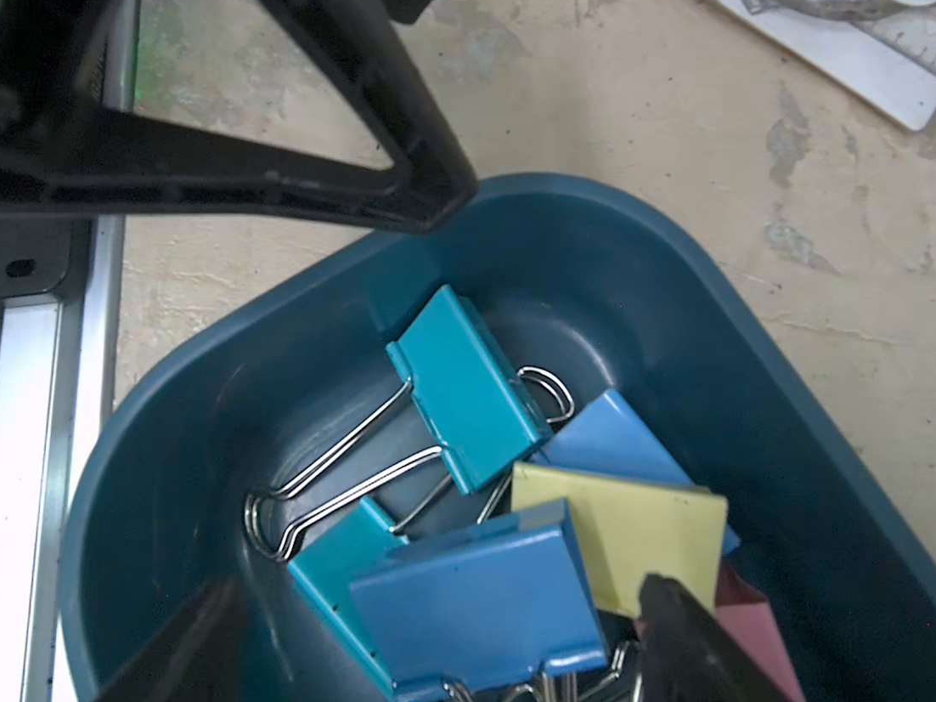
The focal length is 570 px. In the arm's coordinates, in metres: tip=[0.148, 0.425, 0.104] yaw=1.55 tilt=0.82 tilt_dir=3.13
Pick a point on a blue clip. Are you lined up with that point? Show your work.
Blue clip: at (475, 614)
Going straight down, the gripper lands at: (446, 590)
Offset right in the picture ~ 0.007 m
Offset up in the picture ~ -0.006 m
Picture right, in the arm's axes = (cos(yaw), sin(yaw)) = (cos(1.55), sin(1.55)) = (0.021, 1.000)
Picture up, in the arm's axes = (-sin(yaw), cos(yaw)) = (-1.000, 0.021)
Move = offset right * picture right + offset up * picture up = 0.007 * (0.021, 1.000) + (-0.006) * (-1.000, 0.021) = (0.006, 0.007) m
Target = tip + move = (0.148, 0.425) + (0.006, 0.007) = (0.154, 0.432) m
Length of the move = sqrt(0.006**2 + 0.007**2) = 0.009 m
Lined up (within 0.02 m)? 0.009 < 0.02, so yes
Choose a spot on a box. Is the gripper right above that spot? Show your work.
Box: at (606, 246)
Going straight down, the gripper lands at: (446, 590)
Offset right in the picture ~ 0.043 m
Offset up in the picture ~ 0.079 m
Picture right, in the arm's axes = (cos(yaw), sin(yaw)) = (cos(1.55), sin(1.55)) = (0.021, 1.000)
Picture up, in the arm's axes = (-sin(yaw), cos(yaw)) = (-1.000, 0.021)
Move = offset right * picture right + offset up * picture up = 0.043 * (0.021, 1.000) + 0.079 * (-1.000, 0.021) = (-0.078, 0.045) m
Target = tip + move = (0.148, 0.425) + (-0.078, 0.045) = (0.070, 0.470) m
Length of the move = sqrt((-0.078)**2 + 0.045**2) = 0.090 m
Lined up (within 0.02 m)? 0.090 >= 0.02, so no
